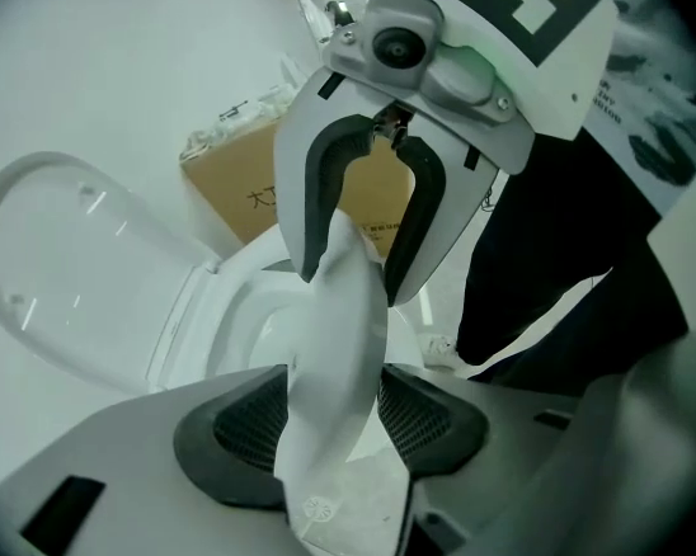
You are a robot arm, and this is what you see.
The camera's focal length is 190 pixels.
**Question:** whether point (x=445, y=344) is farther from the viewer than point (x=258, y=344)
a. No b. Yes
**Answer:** b. Yes

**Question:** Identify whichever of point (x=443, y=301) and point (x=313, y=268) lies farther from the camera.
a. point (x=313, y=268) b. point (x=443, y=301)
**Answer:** b. point (x=443, y=301)

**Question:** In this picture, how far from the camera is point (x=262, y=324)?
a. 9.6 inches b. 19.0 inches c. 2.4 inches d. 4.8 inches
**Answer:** b. 19.0 inches

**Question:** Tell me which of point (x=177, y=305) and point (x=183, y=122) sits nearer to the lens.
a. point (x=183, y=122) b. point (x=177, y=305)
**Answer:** b. point (x=177, y=305)

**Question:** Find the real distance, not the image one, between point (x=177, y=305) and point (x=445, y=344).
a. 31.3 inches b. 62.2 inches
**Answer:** a. 31.3 inches

